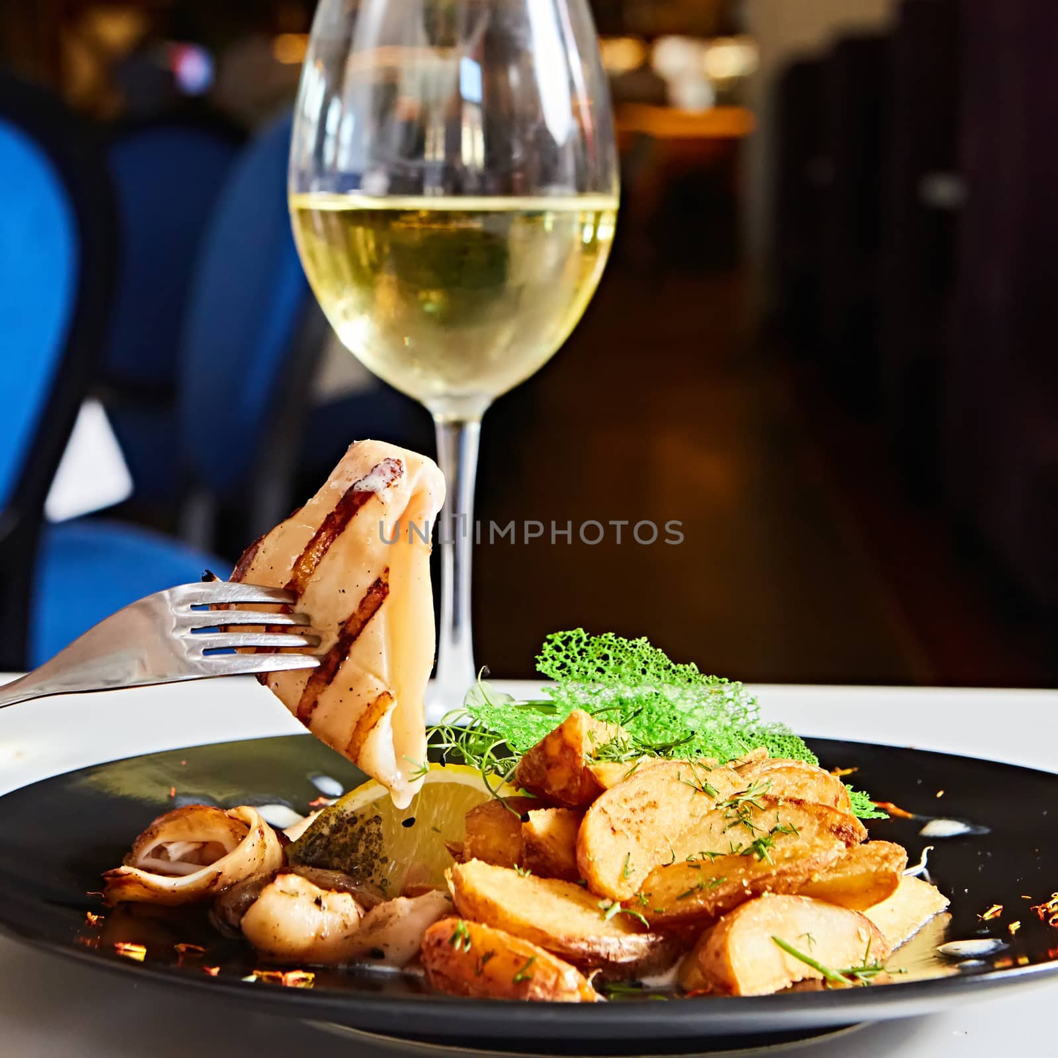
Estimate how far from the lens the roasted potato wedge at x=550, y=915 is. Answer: about 19.7in
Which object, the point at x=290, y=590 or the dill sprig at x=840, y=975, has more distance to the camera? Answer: the point at x=290, y=590
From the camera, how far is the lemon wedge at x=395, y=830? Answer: about 22.9in
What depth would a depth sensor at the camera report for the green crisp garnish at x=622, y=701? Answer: about 24.2in
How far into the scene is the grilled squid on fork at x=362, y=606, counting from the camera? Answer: about 22.4in
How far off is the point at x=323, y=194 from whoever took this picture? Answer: about 28.1in
